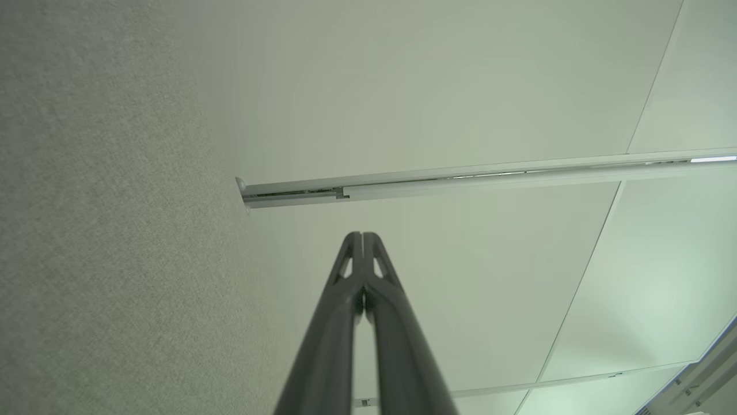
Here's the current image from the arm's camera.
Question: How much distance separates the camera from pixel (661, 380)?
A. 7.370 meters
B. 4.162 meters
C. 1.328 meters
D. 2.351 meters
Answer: C

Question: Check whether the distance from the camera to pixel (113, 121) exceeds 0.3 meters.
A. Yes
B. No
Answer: B

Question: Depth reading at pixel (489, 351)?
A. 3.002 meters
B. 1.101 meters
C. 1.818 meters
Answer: B

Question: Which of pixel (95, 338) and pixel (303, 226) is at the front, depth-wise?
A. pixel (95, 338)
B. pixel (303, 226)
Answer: A

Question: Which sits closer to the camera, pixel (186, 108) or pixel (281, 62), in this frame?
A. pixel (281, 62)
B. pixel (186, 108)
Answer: B

